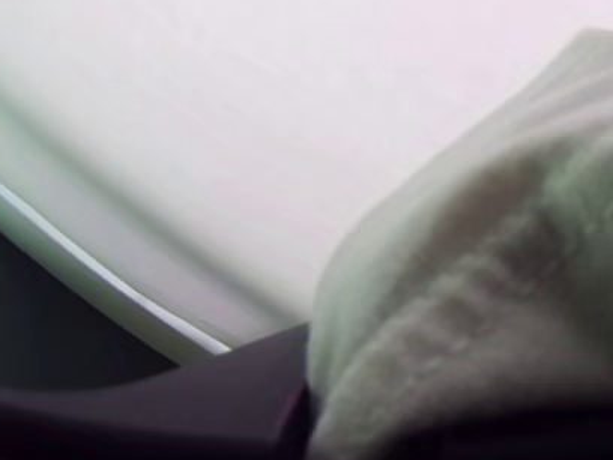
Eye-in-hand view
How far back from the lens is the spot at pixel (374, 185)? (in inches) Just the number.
19.8
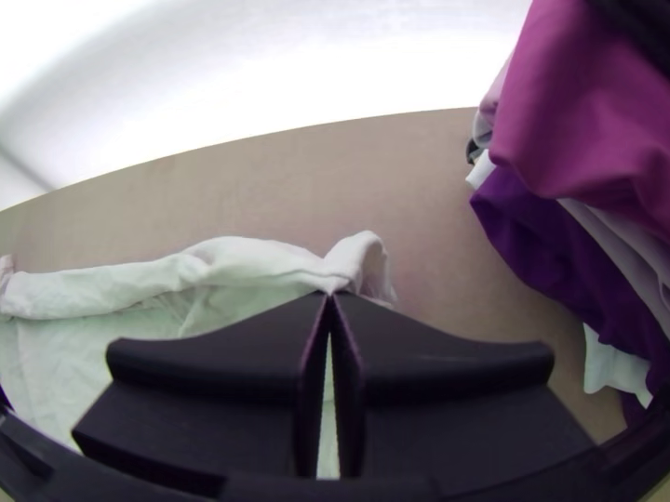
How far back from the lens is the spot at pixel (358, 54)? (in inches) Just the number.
10.5
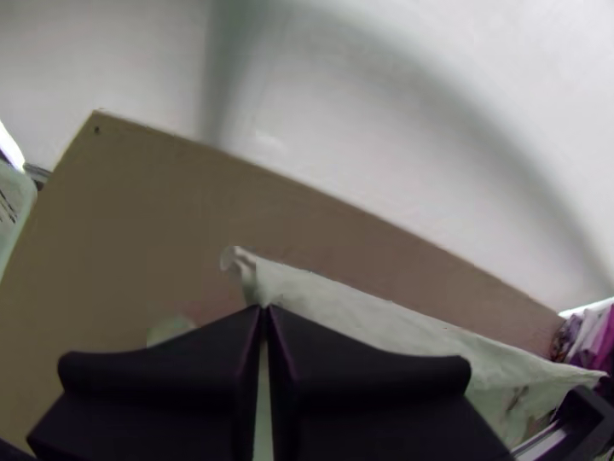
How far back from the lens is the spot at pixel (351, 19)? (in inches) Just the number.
8.2
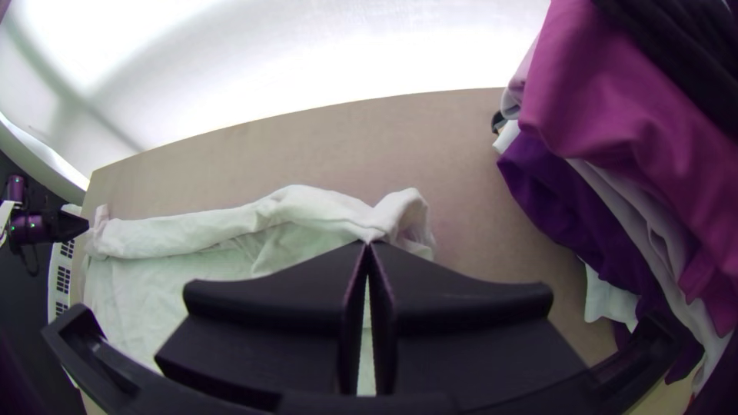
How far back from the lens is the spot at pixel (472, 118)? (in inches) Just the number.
9.7
